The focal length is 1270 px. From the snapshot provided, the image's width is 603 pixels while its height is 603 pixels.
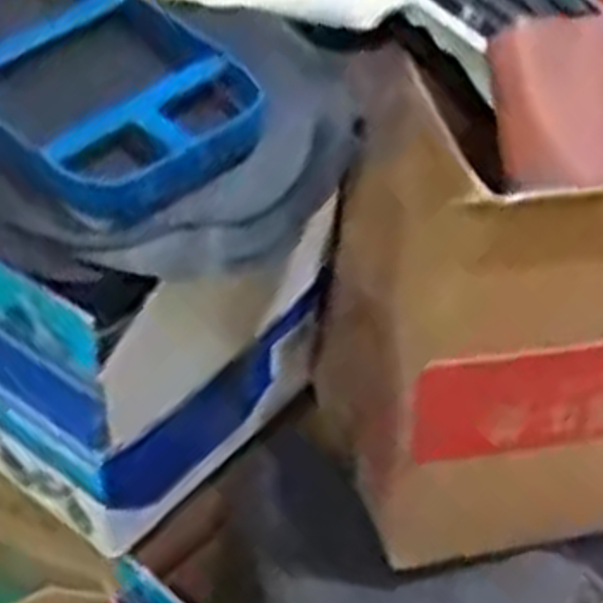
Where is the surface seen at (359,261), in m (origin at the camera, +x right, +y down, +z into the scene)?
(0.057, -0.039, 1.258)

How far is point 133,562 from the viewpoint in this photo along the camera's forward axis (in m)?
1.24

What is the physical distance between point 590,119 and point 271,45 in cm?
29.7

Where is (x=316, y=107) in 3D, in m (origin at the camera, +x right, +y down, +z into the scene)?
(0.014, -0.178, 1.199)

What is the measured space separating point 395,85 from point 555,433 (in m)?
0.34

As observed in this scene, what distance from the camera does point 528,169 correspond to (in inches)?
45.83

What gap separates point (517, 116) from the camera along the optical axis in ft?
3.77

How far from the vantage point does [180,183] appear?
996 millimetres

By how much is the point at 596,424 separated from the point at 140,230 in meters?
0.45

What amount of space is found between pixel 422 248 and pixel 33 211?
364mm

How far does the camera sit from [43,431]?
1153 mm

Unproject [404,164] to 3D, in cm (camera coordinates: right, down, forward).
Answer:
(9.5, -12.5, 118.4)

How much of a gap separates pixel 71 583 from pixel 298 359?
1.159 ft

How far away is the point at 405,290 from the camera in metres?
1.21

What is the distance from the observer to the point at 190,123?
1.01 metres

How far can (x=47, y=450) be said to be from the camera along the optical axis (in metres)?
1.17

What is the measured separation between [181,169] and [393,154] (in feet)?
0.87

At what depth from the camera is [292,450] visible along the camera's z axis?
50.00 inches
